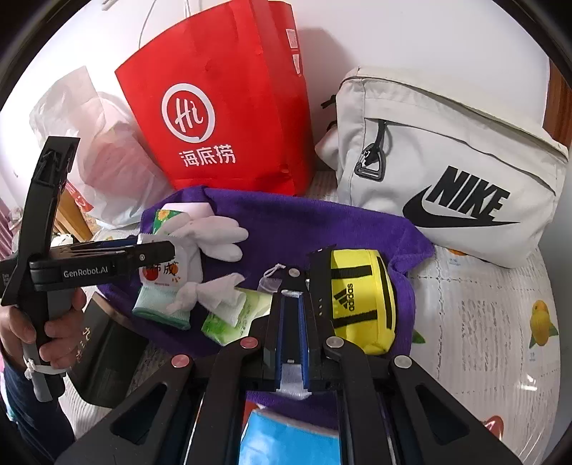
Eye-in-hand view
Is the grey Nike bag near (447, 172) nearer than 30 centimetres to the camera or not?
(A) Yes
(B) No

(A) Yes

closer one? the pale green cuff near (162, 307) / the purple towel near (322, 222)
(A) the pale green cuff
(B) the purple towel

(A) the pale green cuff

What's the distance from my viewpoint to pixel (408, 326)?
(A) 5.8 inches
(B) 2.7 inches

(A) 5.8 inches

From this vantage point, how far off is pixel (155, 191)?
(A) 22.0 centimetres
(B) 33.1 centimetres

(B) 33.1 centimetres

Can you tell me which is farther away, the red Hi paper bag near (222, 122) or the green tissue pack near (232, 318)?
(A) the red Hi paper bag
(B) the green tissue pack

(A) the red Hi paper bag

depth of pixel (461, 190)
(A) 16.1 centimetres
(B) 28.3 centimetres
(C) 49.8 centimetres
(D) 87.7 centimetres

(A) 16.1 centimetres

